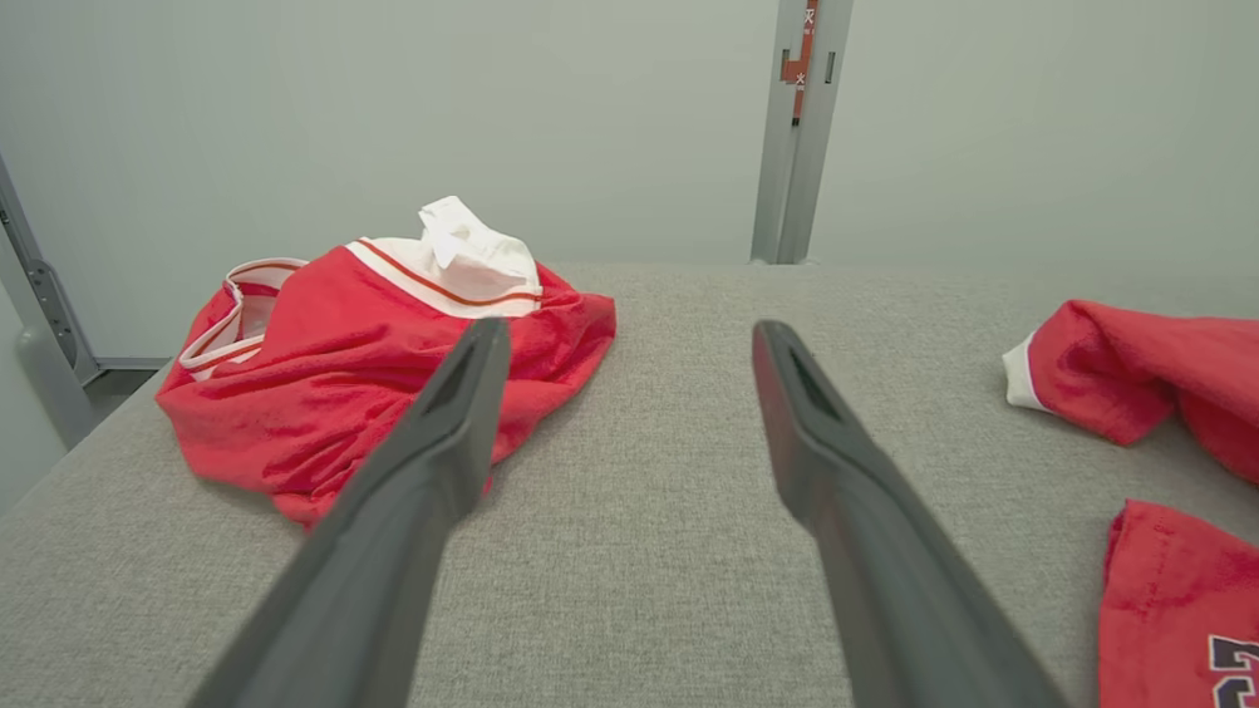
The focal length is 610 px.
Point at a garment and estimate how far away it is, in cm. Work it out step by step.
Location: (295, 315)
Edge pixels: (175, 429), (576, 292)
Size in the image = √((576 − 175)² + (429 − 292)²) = 424 px
True size ≈ 20.4 cm
Distance = focal length × true size / size in the image = 610 × 20.4 / 424 = 29.3 cm
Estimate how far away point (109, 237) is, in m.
0.79
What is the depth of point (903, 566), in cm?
6.4
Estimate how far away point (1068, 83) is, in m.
0.69
